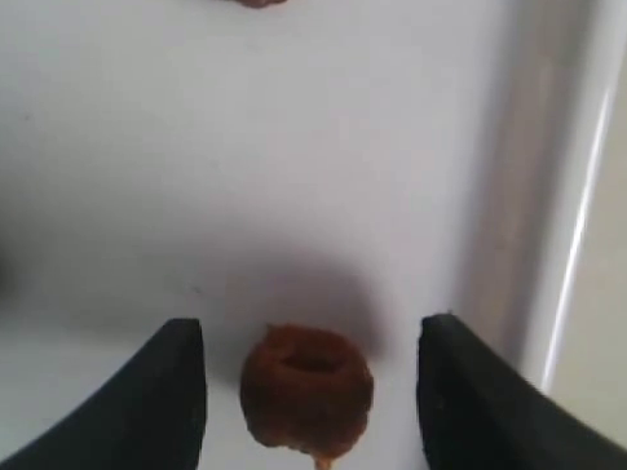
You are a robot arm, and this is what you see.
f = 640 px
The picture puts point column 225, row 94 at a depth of 5 in.
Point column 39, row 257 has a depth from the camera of 6 in.
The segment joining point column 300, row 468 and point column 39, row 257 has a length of 3 in.
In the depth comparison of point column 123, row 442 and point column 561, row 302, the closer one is point column 123, row 442.
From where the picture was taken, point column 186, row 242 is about 5 in away.
